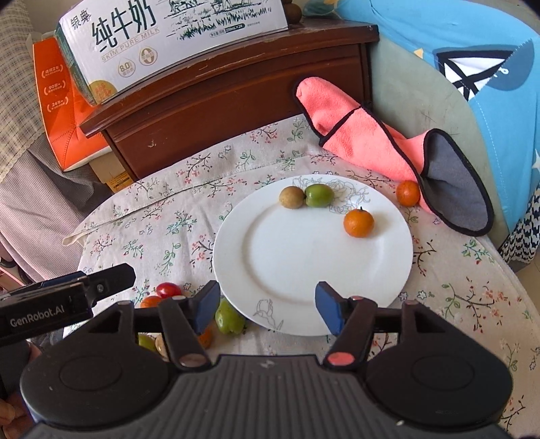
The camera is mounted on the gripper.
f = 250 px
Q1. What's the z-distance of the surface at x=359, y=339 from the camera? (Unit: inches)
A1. 2.6 inches

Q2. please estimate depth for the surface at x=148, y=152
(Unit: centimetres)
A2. 37.7 centimetres

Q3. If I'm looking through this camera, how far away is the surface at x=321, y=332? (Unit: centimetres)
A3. 18.3 centimetres

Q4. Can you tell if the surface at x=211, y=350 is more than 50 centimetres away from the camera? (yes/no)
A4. No

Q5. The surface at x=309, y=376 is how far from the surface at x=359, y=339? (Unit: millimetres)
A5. 22 millimetres

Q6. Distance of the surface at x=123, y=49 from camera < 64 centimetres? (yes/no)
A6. Yes

